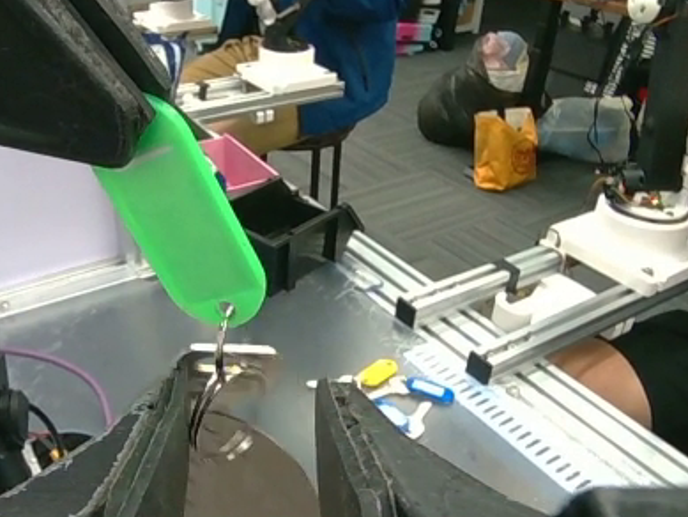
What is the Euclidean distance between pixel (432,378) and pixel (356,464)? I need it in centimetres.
62.9 centimetres.
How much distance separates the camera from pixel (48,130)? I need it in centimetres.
11.4 centimetres.
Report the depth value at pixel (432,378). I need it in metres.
0.715 metres.
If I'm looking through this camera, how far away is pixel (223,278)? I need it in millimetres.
130 millimetres.
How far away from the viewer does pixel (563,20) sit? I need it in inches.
136.3 inches.
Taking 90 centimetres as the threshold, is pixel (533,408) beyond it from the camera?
No.
